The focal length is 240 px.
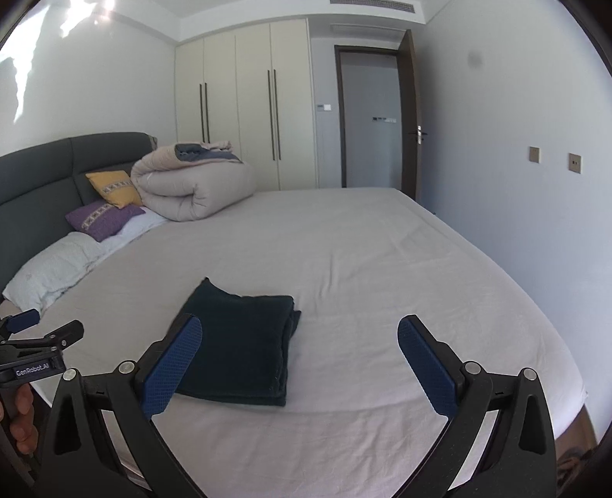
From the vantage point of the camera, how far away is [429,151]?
202.1 cm

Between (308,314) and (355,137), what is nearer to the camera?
(308,314)

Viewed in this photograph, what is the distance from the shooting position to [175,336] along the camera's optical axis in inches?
3.36

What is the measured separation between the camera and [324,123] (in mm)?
2566

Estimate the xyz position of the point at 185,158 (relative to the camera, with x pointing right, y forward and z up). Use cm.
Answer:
(-69.3, 118.8, 52.0)

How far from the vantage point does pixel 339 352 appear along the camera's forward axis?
44.2 centimetres

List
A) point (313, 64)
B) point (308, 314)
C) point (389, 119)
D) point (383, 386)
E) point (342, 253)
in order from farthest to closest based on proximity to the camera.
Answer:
point (389, 119) → point (313, 64) → point (342, 253) → point (308, 314) → point (383, 386)

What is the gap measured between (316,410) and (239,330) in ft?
0.72

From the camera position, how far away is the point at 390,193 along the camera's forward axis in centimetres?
157.0

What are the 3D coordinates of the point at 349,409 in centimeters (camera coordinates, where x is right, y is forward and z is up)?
(7.3, 32.7, -26.2)

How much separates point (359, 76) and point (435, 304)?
3699mm

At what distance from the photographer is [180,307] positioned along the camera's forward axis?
0.56 metres

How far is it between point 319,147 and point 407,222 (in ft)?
6.08

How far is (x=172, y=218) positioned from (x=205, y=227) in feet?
1.07

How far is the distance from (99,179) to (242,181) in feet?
3.28

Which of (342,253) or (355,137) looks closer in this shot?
(342,253)

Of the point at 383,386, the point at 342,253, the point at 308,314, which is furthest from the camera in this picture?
the point at 342,253

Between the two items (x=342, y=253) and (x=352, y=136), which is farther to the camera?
(x=352, y=136)

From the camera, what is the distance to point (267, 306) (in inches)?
20.63

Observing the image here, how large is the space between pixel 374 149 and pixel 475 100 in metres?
2.35

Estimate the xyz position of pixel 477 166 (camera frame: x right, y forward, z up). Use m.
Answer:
(1.258, 1.350, 0.603)

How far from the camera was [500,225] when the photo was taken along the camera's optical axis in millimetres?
1187

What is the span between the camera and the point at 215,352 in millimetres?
394
